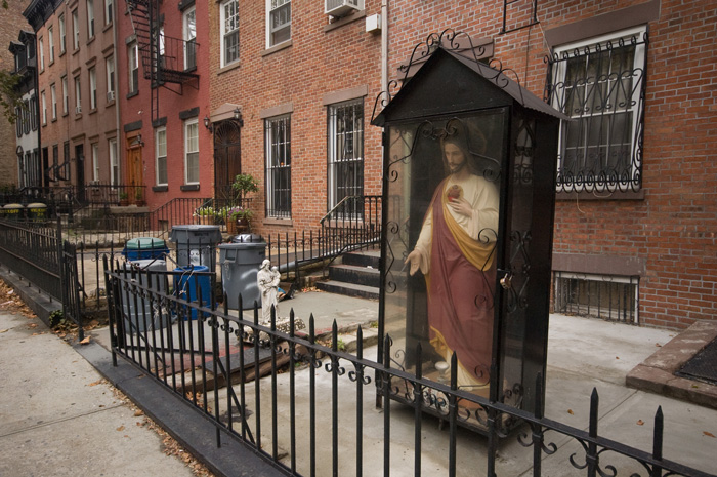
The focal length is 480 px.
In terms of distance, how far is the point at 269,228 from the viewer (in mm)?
12367

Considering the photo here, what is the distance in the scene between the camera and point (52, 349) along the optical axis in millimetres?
5438

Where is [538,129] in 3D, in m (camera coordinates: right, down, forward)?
(1.16, -0.70, 3.10)

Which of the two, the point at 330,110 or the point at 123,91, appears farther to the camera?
the point at 123,91

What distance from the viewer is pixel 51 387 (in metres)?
4.37

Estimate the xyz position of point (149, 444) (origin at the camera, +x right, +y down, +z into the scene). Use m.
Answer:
(-1.46, 1.43, 3.34)

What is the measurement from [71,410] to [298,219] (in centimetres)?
789

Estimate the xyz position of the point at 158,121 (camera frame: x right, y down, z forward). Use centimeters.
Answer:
(-690, -402, 1656)

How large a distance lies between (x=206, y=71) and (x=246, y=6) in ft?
8.22

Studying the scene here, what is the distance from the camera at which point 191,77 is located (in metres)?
14.7

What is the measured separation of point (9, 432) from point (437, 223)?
3454 millimetres

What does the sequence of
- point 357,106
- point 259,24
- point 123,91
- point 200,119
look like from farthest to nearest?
point 123,91, point 200,119, point 259,24, point 357,106

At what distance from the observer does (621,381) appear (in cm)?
419

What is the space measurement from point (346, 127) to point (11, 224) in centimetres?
658

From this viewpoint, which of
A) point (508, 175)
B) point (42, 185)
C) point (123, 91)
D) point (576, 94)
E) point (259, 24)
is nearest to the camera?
point (508, 175)

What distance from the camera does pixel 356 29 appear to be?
32.0 ft

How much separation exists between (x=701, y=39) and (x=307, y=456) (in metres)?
6.20

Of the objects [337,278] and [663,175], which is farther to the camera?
[337,278]

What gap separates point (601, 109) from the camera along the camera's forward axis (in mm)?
6469

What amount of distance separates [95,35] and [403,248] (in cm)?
2256

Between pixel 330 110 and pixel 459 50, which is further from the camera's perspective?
pixel 330 110

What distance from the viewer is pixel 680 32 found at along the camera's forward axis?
5.71 meters

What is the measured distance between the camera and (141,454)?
126 inches
